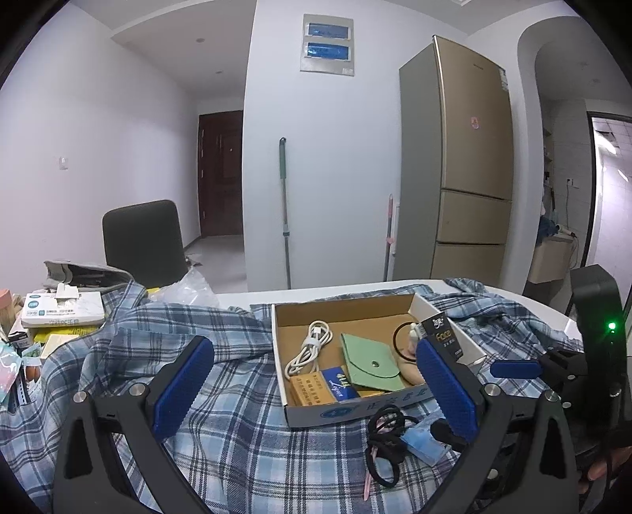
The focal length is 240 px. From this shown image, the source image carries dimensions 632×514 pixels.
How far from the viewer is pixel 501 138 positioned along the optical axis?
0.85m

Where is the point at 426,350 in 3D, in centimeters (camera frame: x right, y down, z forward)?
(5.1, 3.8, 9.9)

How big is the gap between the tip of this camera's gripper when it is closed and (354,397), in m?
0.13

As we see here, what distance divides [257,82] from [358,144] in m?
0.72

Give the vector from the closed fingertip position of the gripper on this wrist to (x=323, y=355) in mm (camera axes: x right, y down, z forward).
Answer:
(10, 80, 173)

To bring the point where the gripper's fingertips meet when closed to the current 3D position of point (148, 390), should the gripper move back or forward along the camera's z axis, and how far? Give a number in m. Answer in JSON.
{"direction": "back", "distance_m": 0.069}

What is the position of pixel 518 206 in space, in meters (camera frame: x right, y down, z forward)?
(1.297, -0.387, 1.114)

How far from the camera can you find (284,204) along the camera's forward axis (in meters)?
1.34

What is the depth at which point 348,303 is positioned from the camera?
14.58 inches

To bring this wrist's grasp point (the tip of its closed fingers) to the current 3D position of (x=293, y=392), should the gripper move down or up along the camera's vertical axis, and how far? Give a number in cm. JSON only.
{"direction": "down", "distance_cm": 9.1}

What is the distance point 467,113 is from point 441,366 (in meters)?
1.24

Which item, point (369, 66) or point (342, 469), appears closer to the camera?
point (342, 469)

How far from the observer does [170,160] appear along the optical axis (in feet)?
8.40

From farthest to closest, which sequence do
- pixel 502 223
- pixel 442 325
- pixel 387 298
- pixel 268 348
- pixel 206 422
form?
1. pixel 502 223
2. pixel 387 298
3. pixel 268 348
4. pixel 442 325
5. pixel 206 422

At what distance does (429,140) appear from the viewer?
98.1 cm

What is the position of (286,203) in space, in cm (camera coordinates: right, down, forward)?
(-16.9, -36.8, 136.7)

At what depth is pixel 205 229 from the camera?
389.2 centimetres

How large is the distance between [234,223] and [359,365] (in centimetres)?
400.9

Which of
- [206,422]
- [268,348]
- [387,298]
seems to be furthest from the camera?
[387,298]

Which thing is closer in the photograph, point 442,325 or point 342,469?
point 342,469

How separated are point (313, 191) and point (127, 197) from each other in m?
1.82

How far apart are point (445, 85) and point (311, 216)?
3.409 feet

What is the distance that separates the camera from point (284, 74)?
109.4 centimetres

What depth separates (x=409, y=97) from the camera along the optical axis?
108.8cm

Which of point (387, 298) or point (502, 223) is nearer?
point (387, 298)

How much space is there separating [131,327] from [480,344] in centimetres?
47.7

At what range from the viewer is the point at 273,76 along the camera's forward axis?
1092 millimetres
